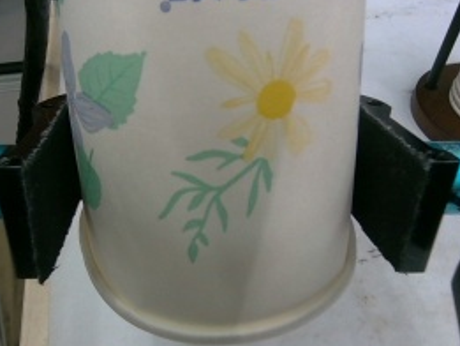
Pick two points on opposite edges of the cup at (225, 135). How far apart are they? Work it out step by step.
Actual size: about 6.2 cm
Opposite edges: (73, 135), (356, 135)
Size in the image = 356 - 73 = 283 px
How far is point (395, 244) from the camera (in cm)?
8.3
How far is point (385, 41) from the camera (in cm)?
32.8
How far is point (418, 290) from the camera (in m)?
0.176
